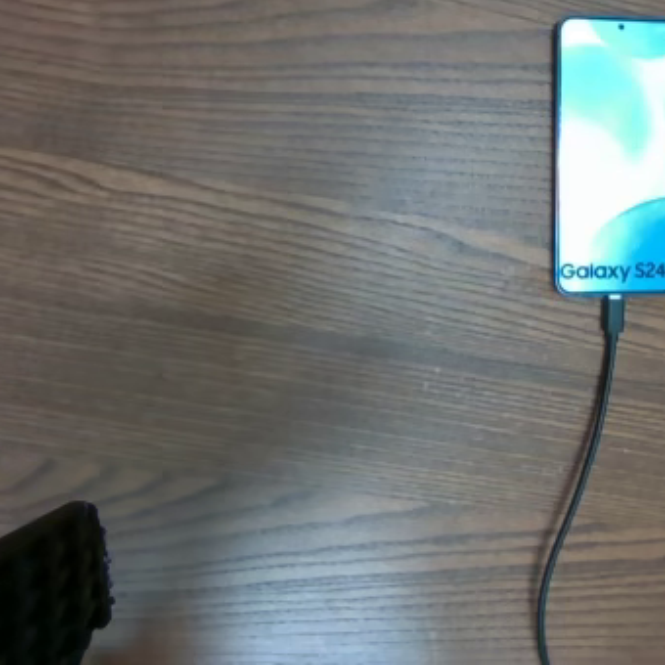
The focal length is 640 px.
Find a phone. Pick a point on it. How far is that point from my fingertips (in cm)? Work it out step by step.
Where the fingertips would meet: at (407, 539), depth ~ 9.5 cm
Phone: at (619, 51), depth ~ 36.0 cm
Ahead = object depth - fingertip depth = 36.0 - 9.5 = 26.5 cm
Right of the fingertips ~ 11.8 cm
Down from the fingertips ~ -18.3 cm
Straight-line distance = sqrt(ahead**2 + right**2 + down**2) = sqrt(26.5**2 + 11.8**2 + (-18.3)**2) = 34.3 cm
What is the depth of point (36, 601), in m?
0.073
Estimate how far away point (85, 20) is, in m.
0.329
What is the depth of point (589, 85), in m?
0.360
